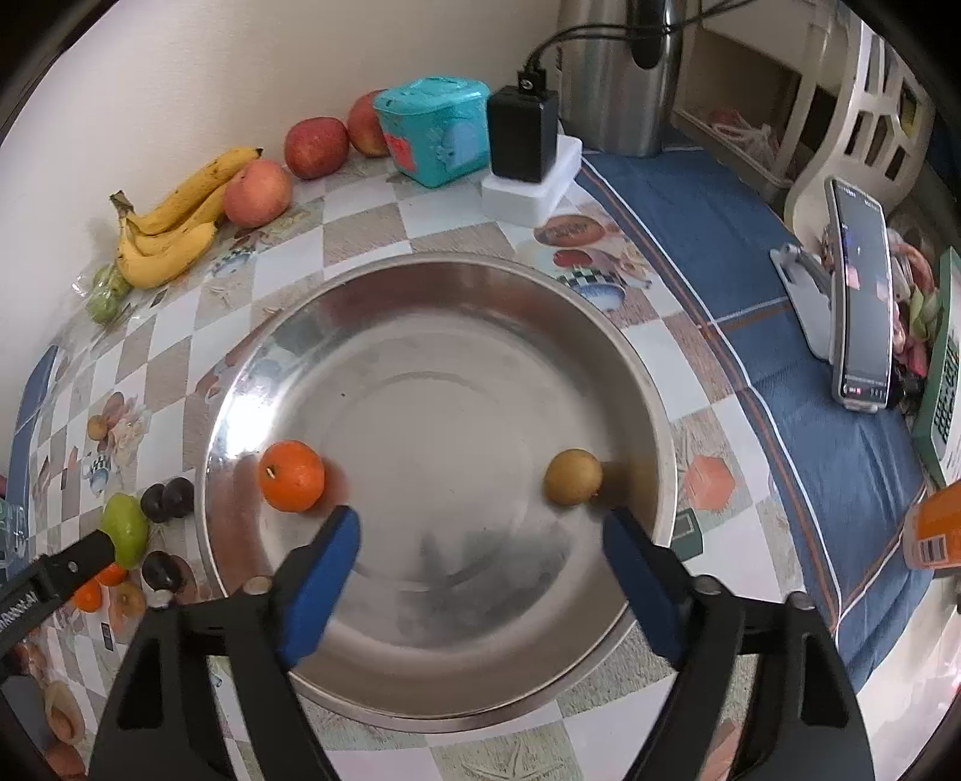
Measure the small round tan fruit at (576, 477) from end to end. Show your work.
Actual size ≈ 2.6 cm
Edge pixels: (544, 477), (602, 477)
Size in pixels = 602 - 544 = 58 px
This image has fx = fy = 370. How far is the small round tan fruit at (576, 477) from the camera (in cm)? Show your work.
Depth = focal length × actual size / size in pixels = 370 × 2.6 / 58 = 16.6 cm
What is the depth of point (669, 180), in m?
0.26
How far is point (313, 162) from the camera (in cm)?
28.2
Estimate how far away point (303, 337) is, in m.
0.20
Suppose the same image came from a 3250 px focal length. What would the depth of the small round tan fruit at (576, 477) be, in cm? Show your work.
Depth = focal length × actual size / size in pixels = 3250 × 2.6 / 58 = 145.7 cm
